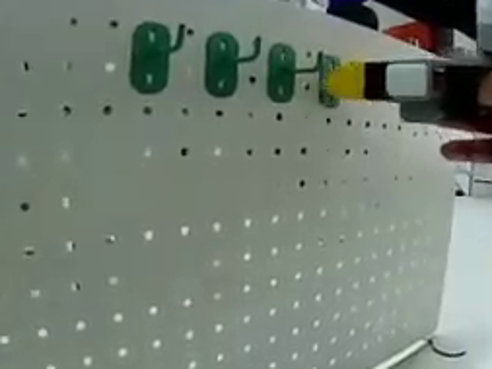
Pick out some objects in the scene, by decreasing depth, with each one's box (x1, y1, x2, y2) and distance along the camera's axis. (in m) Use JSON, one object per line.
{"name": "green hook", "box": [266, 43, 298, 103], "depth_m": 0.294}
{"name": "green hook", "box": [204, 31, 263, 97], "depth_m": 0.259}
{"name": "green hook", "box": [128, 21, 187, 95], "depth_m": 0.224}

